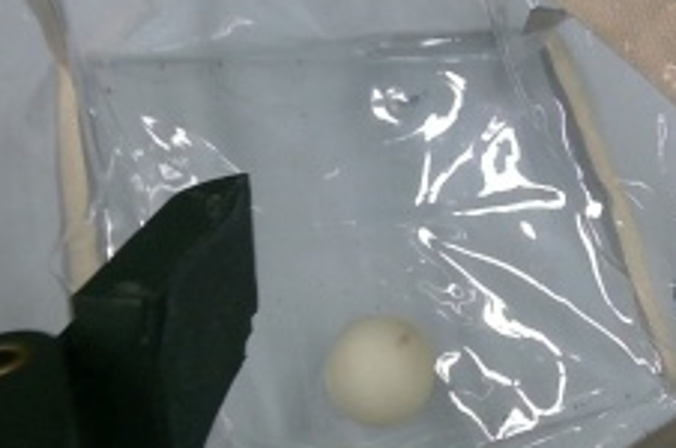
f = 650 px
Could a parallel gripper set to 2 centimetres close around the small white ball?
Nope.

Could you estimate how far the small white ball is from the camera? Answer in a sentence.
The distance between the lens and the small white ball is 27.1 centimetres.

